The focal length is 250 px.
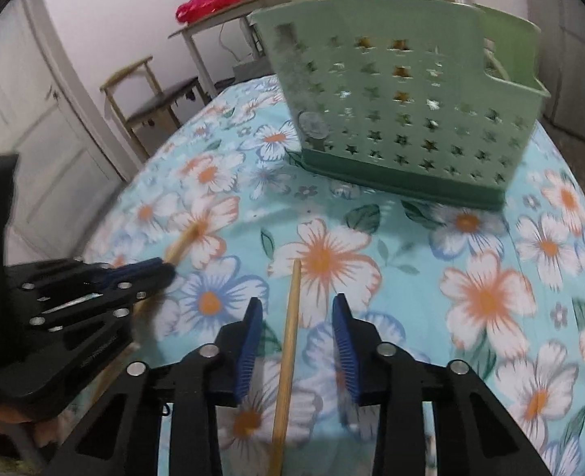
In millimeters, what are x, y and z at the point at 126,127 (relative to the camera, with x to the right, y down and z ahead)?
(-967, -648, 1115)

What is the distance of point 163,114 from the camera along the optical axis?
1096mm

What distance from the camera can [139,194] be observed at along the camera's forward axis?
270 millimetres

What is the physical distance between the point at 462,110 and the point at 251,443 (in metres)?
0.213

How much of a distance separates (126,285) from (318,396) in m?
0.127

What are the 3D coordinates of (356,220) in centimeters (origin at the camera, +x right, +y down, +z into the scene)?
(4.3, -1.2, 16.5)

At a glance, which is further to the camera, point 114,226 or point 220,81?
point 220,81

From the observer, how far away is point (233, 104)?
345mm

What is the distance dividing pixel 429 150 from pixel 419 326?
109mm

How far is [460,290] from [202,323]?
0.520ft

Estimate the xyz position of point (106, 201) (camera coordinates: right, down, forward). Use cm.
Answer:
(-133.0, -26.4, 141.3)

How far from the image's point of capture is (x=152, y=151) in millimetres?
1389

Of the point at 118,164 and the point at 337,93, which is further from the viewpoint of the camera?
the point at 118,164

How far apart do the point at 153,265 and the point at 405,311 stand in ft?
0.546

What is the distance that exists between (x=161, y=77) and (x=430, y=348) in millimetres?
1876

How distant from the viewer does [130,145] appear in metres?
1.250

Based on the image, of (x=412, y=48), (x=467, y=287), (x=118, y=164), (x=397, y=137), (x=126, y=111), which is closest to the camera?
(x=412, y=48)

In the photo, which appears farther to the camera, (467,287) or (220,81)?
(220,81)

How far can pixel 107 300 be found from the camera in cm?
10.7

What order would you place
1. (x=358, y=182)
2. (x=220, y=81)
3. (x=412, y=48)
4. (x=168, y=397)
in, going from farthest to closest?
(x=220, y=81) > (x=358, y=182) > (x=412, y=48) > (x=168, y=397)

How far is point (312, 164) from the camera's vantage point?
21.1 cm

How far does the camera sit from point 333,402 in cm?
10.3

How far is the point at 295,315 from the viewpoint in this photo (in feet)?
0.443
